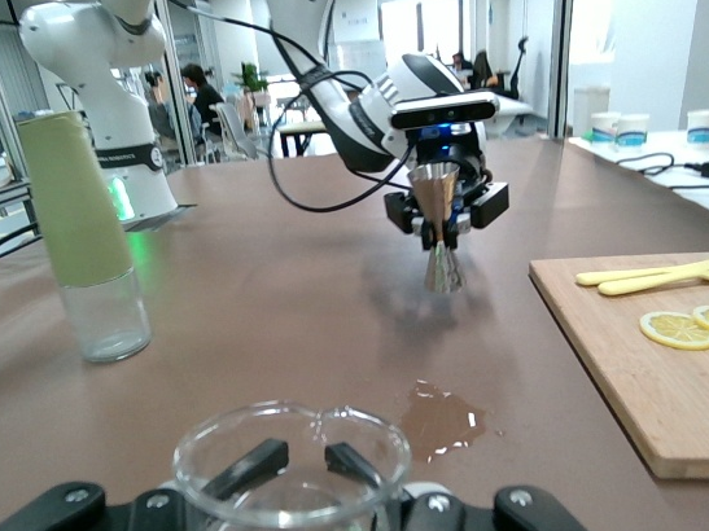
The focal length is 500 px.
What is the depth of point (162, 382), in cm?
45.4
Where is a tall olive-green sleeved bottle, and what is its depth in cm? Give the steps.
Location: (79, 227)
Edge pixels: (47, 115), (121, 358)
Size in pixels = sqrt((121 - 47)**2 + (358 - 115)**2) = 254 px
Real size ~ 23.3 cm
Depth = focal length * real size / size in pixels = 500 * 23.3 / 254 = 45.9 cm
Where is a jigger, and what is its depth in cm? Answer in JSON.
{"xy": [432, 179], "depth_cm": 41.7}
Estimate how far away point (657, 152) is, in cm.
114.9
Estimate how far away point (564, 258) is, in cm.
63.8
